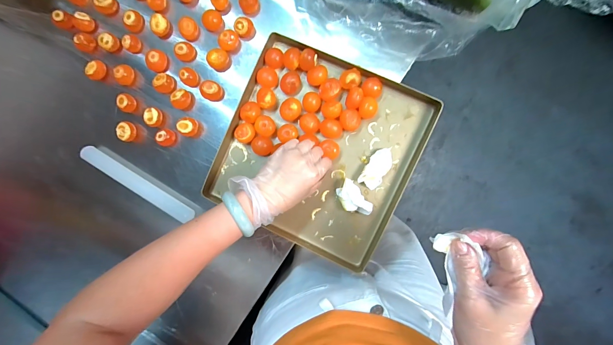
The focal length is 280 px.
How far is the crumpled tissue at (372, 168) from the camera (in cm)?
42.6
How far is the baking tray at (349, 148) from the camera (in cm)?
43.5
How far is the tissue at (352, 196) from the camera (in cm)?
42.8
